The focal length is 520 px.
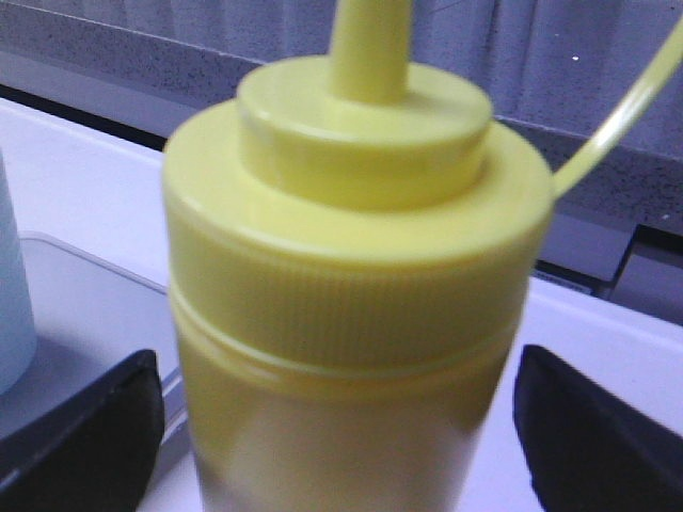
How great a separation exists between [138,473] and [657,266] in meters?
0.299

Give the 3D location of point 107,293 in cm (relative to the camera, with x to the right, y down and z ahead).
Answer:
(-10.6, 2.3, 24.2)

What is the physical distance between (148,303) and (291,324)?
0.635 ft

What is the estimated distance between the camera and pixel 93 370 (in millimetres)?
206

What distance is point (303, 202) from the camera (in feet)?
0.223

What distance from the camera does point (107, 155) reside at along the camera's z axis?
43.8cm

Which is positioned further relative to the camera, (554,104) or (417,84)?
(554,104)

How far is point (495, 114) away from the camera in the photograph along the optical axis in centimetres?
29.4

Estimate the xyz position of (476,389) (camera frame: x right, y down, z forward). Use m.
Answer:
(0.023, 0.024, 0.087)

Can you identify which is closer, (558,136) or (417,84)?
(417,84)

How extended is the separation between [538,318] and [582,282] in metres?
0.053

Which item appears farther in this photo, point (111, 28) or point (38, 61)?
point (38, 61)

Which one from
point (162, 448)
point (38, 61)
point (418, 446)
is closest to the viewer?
point (418, 446)

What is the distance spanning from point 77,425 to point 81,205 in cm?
32.8

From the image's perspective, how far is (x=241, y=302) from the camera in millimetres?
66

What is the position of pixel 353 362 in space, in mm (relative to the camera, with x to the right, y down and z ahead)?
(2, 15, 67)

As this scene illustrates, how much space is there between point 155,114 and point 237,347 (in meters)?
0.417

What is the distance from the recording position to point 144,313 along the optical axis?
0.769 ft

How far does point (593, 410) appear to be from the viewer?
0.282 ft

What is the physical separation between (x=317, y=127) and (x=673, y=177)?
0.850ft

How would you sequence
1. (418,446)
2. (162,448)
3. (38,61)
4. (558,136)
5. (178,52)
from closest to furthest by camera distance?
(418,446) → (162,448) → (558,136) → (178,52) → (38,61)

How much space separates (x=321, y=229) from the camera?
6.4cm

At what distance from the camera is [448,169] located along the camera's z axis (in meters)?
0.067
